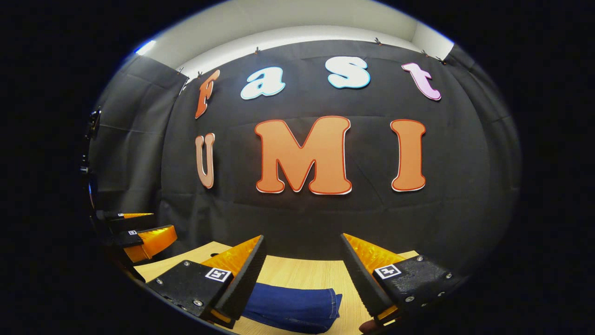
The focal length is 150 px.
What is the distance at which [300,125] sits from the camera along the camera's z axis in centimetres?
53.1

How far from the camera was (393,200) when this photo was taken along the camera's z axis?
452 mm

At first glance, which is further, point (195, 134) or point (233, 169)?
point (195, 134)

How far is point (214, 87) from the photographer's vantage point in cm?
68.9

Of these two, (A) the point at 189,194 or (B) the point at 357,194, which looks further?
(A) the point at 189,194

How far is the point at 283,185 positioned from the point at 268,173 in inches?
3.12

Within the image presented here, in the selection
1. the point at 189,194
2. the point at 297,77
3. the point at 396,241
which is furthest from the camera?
the point at 189,194

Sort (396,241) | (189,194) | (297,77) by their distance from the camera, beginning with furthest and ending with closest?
1. (189,194)
2. (297,77)
3. (396,241)

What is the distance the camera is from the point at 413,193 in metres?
0.43

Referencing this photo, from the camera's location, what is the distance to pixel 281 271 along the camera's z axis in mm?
461

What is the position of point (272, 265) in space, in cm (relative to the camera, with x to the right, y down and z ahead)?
(-10.9, 45.1, 50.6)

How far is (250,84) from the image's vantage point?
0.62 m

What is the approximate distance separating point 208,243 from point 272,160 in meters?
0.74

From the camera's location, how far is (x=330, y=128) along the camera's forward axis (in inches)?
19.64

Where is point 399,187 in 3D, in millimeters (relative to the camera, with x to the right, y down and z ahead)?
(361, 65, 442)

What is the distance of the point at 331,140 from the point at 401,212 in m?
0.41

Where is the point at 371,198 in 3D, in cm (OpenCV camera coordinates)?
(25.7, 11.0, 47.2)

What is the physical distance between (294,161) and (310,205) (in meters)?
0.19

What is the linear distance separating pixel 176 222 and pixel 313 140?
1.00 metres

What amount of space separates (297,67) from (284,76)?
0.280 feet

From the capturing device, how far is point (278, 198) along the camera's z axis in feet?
1.83

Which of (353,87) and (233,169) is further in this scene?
(233,169)

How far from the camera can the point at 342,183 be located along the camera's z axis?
19.38 inches
